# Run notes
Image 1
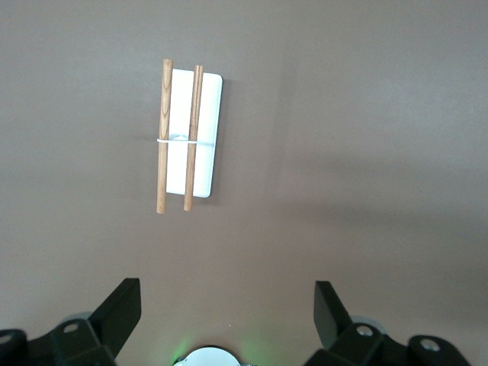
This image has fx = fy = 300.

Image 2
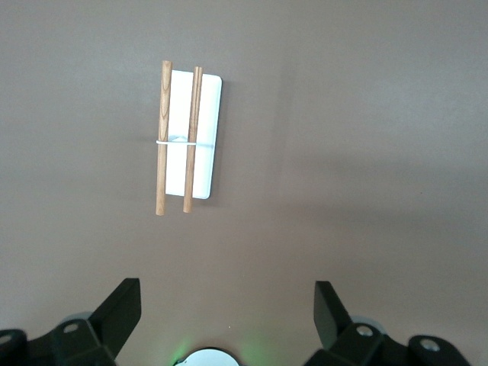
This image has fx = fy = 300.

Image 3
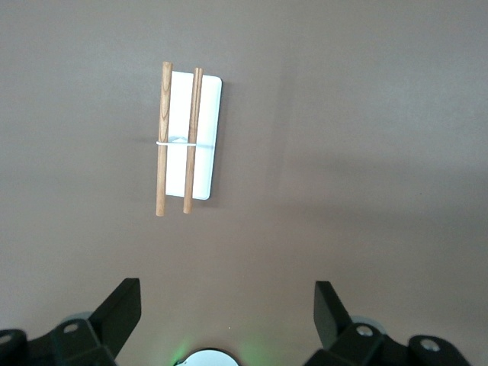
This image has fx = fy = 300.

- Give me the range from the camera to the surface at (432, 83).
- 543 millimeters
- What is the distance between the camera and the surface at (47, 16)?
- 538 millimeters
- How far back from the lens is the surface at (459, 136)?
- 561 millimeters
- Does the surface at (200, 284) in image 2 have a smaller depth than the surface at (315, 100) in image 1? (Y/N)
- N
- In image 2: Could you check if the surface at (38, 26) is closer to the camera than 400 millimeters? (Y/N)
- N
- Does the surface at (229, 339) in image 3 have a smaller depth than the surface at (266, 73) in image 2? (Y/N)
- N
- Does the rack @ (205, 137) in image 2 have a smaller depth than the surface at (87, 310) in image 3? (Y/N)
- Y
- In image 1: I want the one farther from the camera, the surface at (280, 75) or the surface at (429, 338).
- The surface at (280, 75)
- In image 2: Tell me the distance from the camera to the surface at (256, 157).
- 581 millimeters
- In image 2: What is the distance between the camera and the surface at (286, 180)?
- 589 millimeters
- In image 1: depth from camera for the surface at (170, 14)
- 532 millimeters
